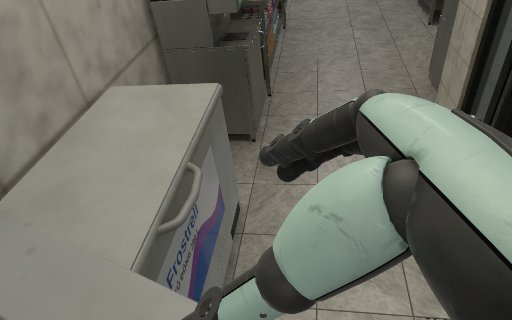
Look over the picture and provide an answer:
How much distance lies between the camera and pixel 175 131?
133.2 centimetres

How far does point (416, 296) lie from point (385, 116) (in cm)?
179.6

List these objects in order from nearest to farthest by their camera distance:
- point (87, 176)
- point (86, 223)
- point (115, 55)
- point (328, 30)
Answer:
point (86, 223), point (87, 176), point (115, 55), point (328, 30)

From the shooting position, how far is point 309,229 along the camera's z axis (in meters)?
0.08

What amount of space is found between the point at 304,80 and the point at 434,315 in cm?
240.0

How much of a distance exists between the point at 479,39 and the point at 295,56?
2.12m

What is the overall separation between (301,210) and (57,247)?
183 millimetres

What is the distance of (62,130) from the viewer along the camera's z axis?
4.835ft

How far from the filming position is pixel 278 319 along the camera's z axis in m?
1.60

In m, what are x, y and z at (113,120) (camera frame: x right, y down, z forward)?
(-0.587, -0.163, 1.448)

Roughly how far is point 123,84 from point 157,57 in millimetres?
494

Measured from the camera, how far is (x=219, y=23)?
2.38 m

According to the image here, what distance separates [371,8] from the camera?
4.92m

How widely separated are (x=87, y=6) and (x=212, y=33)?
0.78 m

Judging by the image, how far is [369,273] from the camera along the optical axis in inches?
3.14

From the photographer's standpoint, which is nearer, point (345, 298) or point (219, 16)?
point (345, 298)

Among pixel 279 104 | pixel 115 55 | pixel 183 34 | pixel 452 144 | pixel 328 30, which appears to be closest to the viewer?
pixel 452 144

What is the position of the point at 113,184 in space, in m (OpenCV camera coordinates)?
(-0.455, 0.078, 1.123)

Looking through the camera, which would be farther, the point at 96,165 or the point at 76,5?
the point at 76,5

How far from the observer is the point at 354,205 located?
76 millimetres

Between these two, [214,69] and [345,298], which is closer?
[345,298]

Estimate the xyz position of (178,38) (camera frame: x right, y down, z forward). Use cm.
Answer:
(-49.8, -78.1, 226.0)

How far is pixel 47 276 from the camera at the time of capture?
7.61 inches
